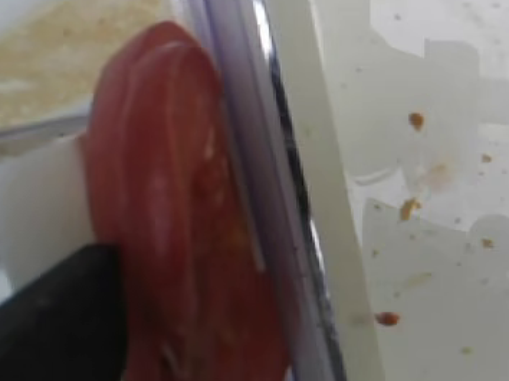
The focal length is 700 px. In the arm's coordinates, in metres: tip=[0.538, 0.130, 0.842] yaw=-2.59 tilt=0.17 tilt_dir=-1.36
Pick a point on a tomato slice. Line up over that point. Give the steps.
Tomato slice: at (206, 367)
Going straight down, the gripper lands at: (329, 188)
Error right in the picture ≈ -0.025 m
Error up in the picture ≈ -0.016 m
Picture right, in the arm's axes = (cos(yaw), sin(yaw)) = (cos(-2.59), sin(-2.59)) = (-0.852, -0.524)
Picture up, in the arm's axes = (-sin(yaw), cos(yaw)) = (0.524, -0.852)
Move = error right * picture right + error up * picture up = -0.025 * (-0.852, -0.524) + (-0.016) * (0.524, -0.852) = (0.013, 0.027) m
Goal = tip + move = (0.538, 0.130) + (0.013, 0.027) = (0.551, 0.157) m
Distance to move = sqrt(0.013^2 + 0.027^2) = 0.030 m
Lined up to begin with (within 0.02 m)? 0.030 >= 0.02, so no
